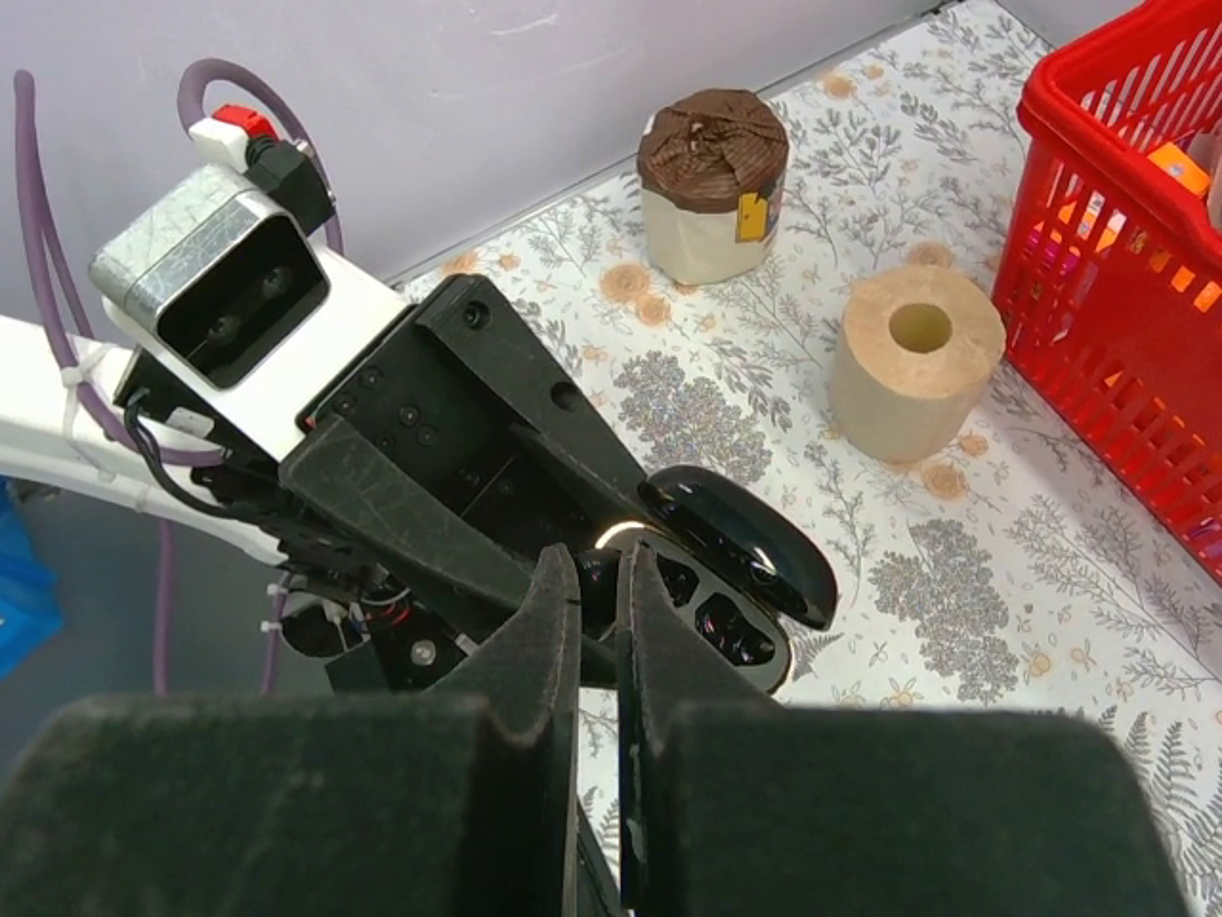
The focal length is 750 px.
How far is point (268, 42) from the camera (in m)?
0.548
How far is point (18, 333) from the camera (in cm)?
32.7
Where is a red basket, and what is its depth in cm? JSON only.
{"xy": [1114, 319], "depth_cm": 45.2}
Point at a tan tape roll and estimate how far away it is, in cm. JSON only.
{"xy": [923, 335], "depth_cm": 51.8}
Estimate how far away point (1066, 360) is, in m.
0.523
